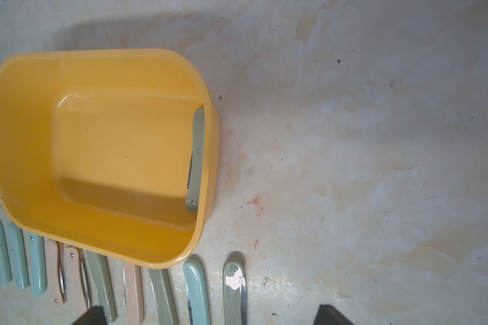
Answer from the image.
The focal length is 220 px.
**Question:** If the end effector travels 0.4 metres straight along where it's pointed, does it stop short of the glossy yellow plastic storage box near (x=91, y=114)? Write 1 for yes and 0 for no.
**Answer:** 0

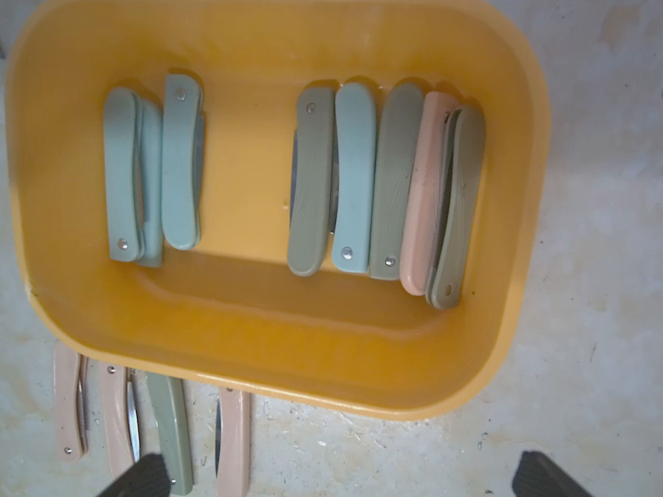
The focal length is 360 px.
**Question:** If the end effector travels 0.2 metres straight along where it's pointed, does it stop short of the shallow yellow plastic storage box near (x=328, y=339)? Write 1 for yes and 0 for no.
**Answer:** 0

